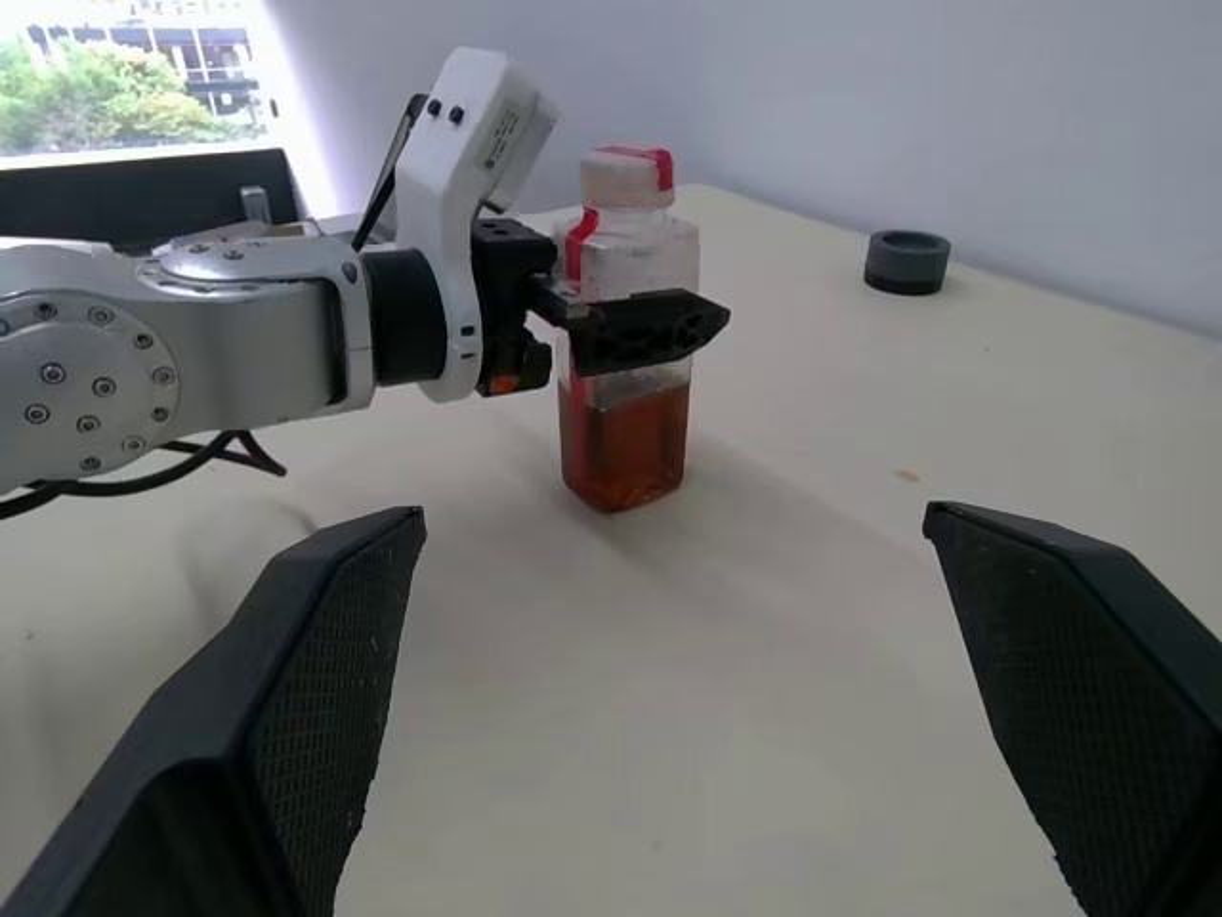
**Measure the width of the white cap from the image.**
2.4 cm

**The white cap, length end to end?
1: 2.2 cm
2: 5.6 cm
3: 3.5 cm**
3

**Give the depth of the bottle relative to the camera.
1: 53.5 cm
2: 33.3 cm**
2

